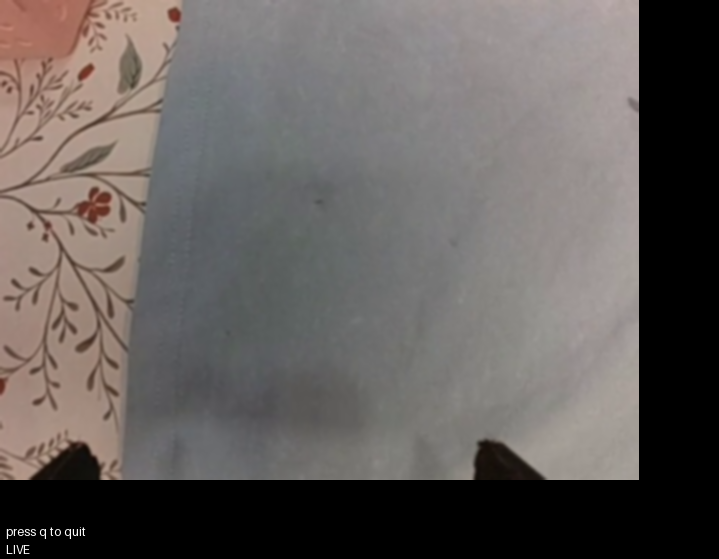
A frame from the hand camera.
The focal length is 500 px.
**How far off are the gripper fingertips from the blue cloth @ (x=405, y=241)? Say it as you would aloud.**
Ten centimetres

